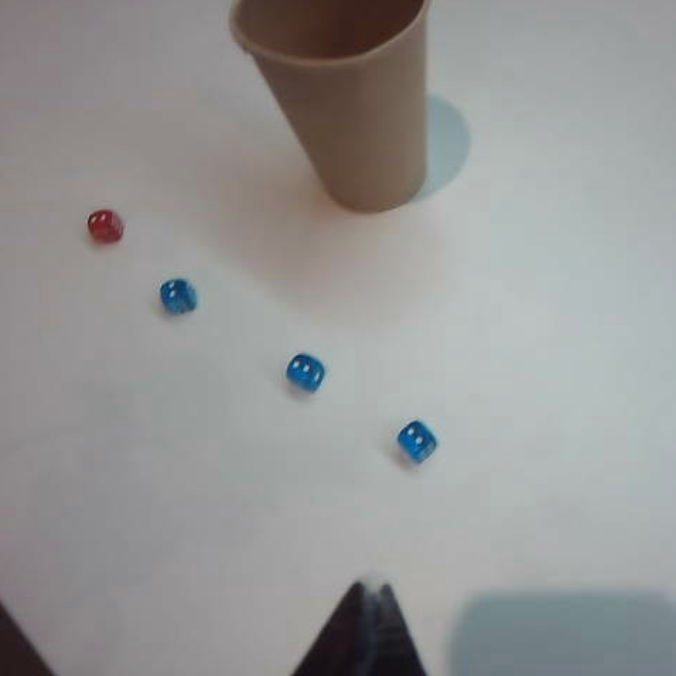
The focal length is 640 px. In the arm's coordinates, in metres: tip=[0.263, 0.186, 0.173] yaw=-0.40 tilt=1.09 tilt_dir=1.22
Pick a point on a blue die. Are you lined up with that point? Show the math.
Blue die: at (417, 441)
Going straight down, the gripper lands at: (446, 662)
Offset right in the picture ≈ -0.010 m
Offset up in the picture ≈ 0.073 m
Picture right, in the arm's axes = (cos(yaw), sin(yaw)) = (cos(-0.40), sin(-0.40)) = (0.921, -0.389)
Picture up, in the arm's axes = (-sin(yaw), cos(yaw)) = (0.389, 0.921)
Move = offset right × picture right + offset up × picture up = -0.010 × (0.921, -0.389) + 0.073 × (0.389, 0.921) = (0.019, 0.071) m
Target = tip + move = (0.263, 0.186) + (0.019, 0.071) = (0.282, 0.257) m
Distance to move = √(0.019² + 0.071²) = 0.073 m
Lined up (within 0.02 m)? 0.073 ≥ 0.02, so no
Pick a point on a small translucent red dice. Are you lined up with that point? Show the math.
Small translucent red dice: at (106, 226)
Going straight down, the gripper lands at: (446, 662)
Offset right in the picture ≈ -0.165 m
Offset up in the picture ≈ 0.183 m
Picture right, in the arm's axes = (cos(yaw), sin(yaw)) = (cos(-0.40), sin(-0.40)) = (0.921, -0.389)
Picture up, in the arm's axes = (-sin(yaw), cos(yaw)) = (0.389, 0.921)
Move = offset right × picture right + offset up × picture up = -0.165 × (0.921, -0.389) + 0.183 × (0.389, 0.921) = (-0.081, 0.233) m
Target = tip + move = (0.263, 0.186) + (-0.081, 0.233) = (0.182, 0.419) m
Distance to move = √((-0.081)² + 0.233²) = 0.247 m
Lined up (within 0.02 m)? 0.247 ≥ 0.02, so no
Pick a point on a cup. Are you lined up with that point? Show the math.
Cup: at (358, 64)
Going straight down, the gripper lands at: (446, 662)
Offset right in the picture ≈ -0.025 m
Offset up in the picture ≈ 0.180 m
Picture right, in the arm's axes = (cos(yaw), sin(yaw)) = (cos(-0.40), sin(-0.40)) = (0.921, -0.389)
Picture up, in the arm's axes = (-sin(yaw), cos(yaw)) = (0.389, 0.921)
Move = offset right × picture right + offset up × picture up = -0.025 × (0.921, -0.389) + 0.180 × (0.389, 0.921) = (0.047, 0.176) m
Target = tip + move = (0.263, 0.186) + (0.047, 0.176) = (0.310, 0.362) m
Distance to move = √(0.047² + 0.176²) = 0.182 m
Lined up (within 0.02 m)? 0.182 ≥ 0.02, so no
